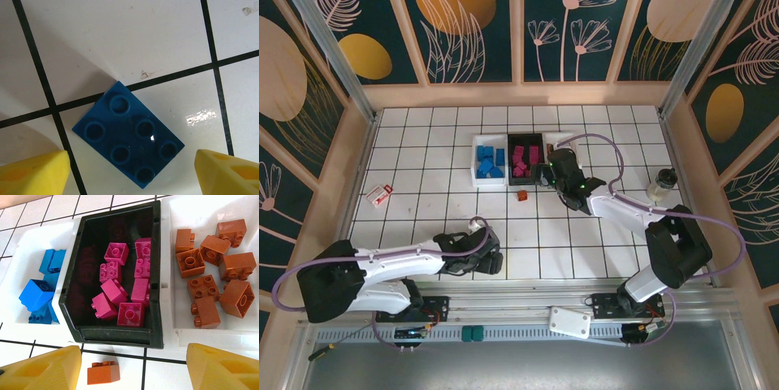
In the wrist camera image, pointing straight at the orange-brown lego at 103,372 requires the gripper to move down.
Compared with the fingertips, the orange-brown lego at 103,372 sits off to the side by 3 cm left.
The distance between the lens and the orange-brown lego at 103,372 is 19 cm.
